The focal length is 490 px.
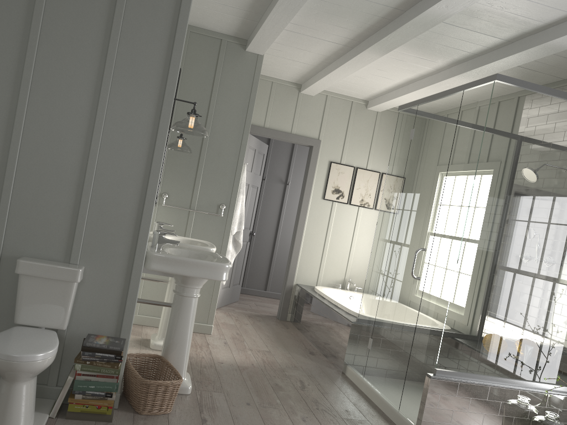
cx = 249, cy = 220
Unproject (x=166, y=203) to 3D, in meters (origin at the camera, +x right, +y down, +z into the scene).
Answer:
(-0.76, -0.15, 4.51)

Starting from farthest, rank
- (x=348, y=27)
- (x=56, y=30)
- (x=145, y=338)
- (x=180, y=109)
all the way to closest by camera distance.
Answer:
1. (x=180, y=109)
2. (x=145, y=338)
3. (x=348, y=27)
4. (x=56, y=30)

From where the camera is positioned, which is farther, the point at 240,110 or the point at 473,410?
the point at 240,110

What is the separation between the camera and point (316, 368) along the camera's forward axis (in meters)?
4.25

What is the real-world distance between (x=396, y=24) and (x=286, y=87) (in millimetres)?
2324

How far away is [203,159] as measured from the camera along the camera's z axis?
454cm

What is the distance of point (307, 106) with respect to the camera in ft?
18.9

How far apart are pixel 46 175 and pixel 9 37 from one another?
74 centimetres

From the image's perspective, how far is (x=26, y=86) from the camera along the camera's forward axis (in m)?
2.59

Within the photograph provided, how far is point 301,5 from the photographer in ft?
10.9

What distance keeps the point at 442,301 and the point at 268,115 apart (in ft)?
10.6

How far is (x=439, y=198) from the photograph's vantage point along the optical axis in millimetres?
3353

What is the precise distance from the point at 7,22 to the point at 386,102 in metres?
4.01

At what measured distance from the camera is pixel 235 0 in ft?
12.1

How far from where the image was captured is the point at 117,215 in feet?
8.94

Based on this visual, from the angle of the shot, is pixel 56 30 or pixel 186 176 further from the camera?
pixel 186 176

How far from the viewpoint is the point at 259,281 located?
23.4 feet

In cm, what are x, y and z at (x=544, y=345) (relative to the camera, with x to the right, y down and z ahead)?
(193, 82, 320)

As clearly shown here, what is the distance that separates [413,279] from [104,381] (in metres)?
2.18

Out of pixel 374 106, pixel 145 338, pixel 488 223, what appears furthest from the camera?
pixel 374 106

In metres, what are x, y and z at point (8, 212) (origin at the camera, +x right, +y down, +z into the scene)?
(-1.29, -0.04, 2.62)

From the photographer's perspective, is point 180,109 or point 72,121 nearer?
point 72,121

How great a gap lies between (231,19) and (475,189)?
7.88 ft
